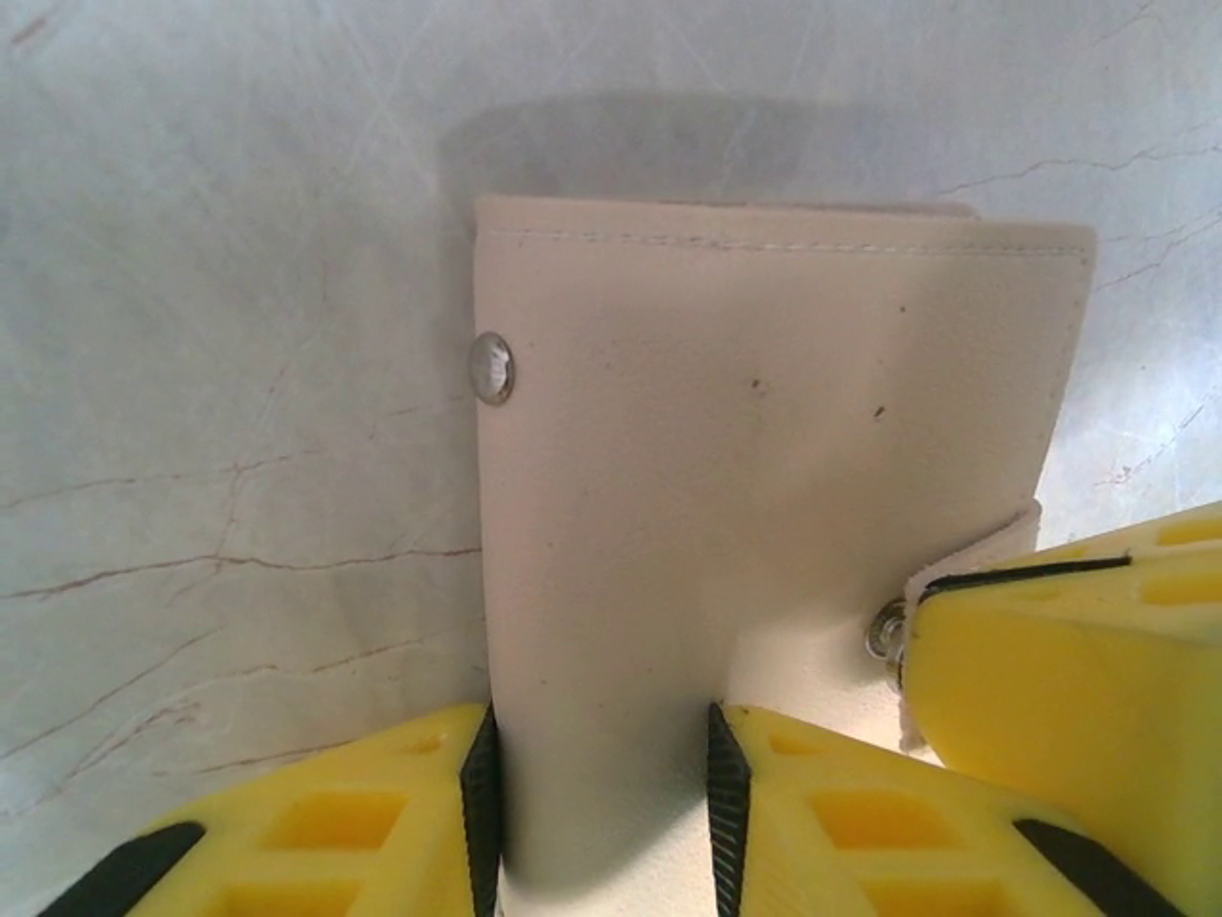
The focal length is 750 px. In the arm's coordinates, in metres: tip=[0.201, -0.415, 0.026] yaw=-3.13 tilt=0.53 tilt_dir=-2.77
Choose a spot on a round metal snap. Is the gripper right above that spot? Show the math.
Round metal snap: at (493, 369)
Where the gripper would land: (606, 744)
Gap right in the image ≈ -0.013 m
Gap up in the image ≈ 0.048 m
Image right, in the arm's axes = (cos(yaw), sin(yaw)) = (cos(-3.13), sin(-3.13)) = (-1.000, -0.012)
Image up, in the arm's axes = (-sin(yaw), cos(yaw)) = (0.012, -1.000)
Move = gap right * image right + gap up * image up = -0.013 * (-1.000, -0.012) + 0.048 * (0.012, -1.000) = (0.014, -0.048) m
Target = tip + move = (0.201, -0.415) + (0.014, -0.048) = (0.215, -0.463) m
Distance to move = sqrt(0.014^2 + (-0.048)^2) = 0.050 m
Lined up (within 0.02 m)? 0.050 >= 0.02, so no
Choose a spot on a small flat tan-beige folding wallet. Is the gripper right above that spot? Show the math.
Small flat tan-beige folding wallet: at (764, 440)
Where the gripper would land: (606, 744)
Gap right in the image ≈ 0.011 m
Gap up in the image ≈ 0.041 m
Image right, in the arm's axes = (cos(yaw), sin(yaw)) = (cos(-3.13), sin(-3.13)) = (-1.000, -0.012)
Image up, in the arm's axes = (-sin(yaw), cos(yaw)) = (0.012, -1.000)
Move = gap right * image right + gap up * image up = 0.011 * (-1.000, -0.012) + 0.041 * (0.012, -1.000) = (-0.011, -0.041) m
Target = tip + move = (0.201, -0.415) + (-0.011, -0.041) = (0.190, -0.456) m
Distance to move = sqrt((-0.011)^2 + (-0.041)^2) = 0.042 m
Lined up (within 0.02 m)? 0.042 >= 0.02, so no
